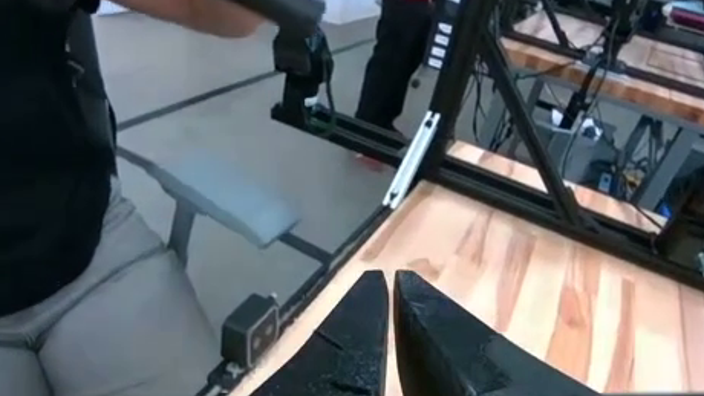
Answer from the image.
camera to the spot at column 404, row 156 distance pls
Reply in plain English.
The photo places the spot at column 404, row 156 at a depth of 780 mm.
Distance from camera: which is greater, the spot at column 256, row 123 or the spot at column 539, row 303? Reply in plain English.
Between the spot at column 256, row 123 and the spot at column 539, row 303, the more distant from the lens is the spot at column 256, row 123.
is the camera less than 4000 mm away from the spot at column 701, row 29
Return a boolean.
True
the spot at column 136, row 349 further than 1000 mm from cam
Return a boolean.
False
how much farther is the spot at column 692, row 98 compared to the spot at column 563, row 207
Reply in plain English.
The camera's distance to the spot at column 692, row 98 is greater than its distance to the spot at column 563, row 207 by 849 mm.
In the actual world, the spot at column 701, row 29 is how far from the spot at column 692, row 98? Reply in plain English.
The spot at column 692, row 98 lies at a distance from the spot at column 701, row 29 of about 870 mm.
Calculate the distance from the spot at column 136, row 349 to the spot at column 404, row 156. Reply in plain English.
distance from the spot at column 136, row 349 to the spot at column 404, row 156 is roughly 461 mm
